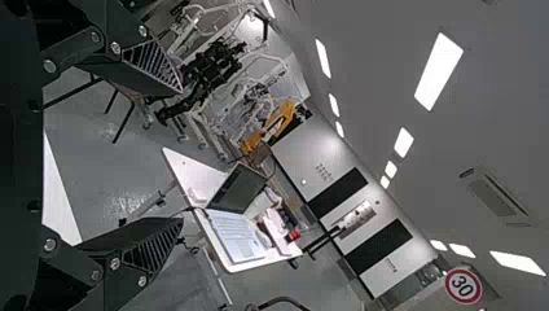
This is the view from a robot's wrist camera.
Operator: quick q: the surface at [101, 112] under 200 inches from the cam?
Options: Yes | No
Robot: Yes
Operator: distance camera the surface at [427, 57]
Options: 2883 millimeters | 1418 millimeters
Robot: 2883 millimeters
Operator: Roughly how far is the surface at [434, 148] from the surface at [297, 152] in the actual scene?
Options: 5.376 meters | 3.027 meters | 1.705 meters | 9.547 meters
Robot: 5.376 meters
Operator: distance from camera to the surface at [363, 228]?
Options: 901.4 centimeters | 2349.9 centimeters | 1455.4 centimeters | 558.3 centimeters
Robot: 901.4 centimeters
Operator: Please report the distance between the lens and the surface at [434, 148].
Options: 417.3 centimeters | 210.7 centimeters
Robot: 417.3 centimeters
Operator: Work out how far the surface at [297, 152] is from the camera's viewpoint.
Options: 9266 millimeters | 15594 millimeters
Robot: 9266 millimeters
